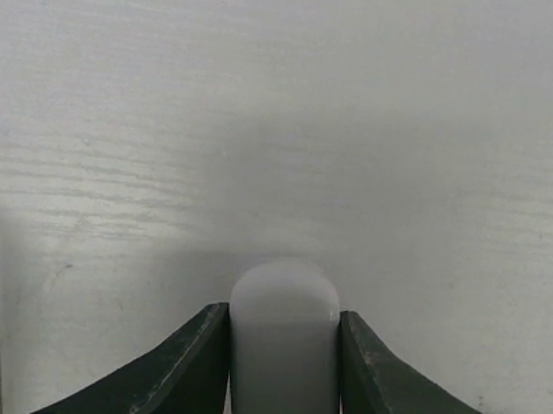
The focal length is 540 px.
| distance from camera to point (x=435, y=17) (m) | 0.17 |
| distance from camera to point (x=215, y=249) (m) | 0.17 |
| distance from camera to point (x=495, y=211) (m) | 0.17 |
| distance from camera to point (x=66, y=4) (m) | 0.16 |
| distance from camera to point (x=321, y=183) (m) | 0.17 |
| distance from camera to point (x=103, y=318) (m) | 0.16 |
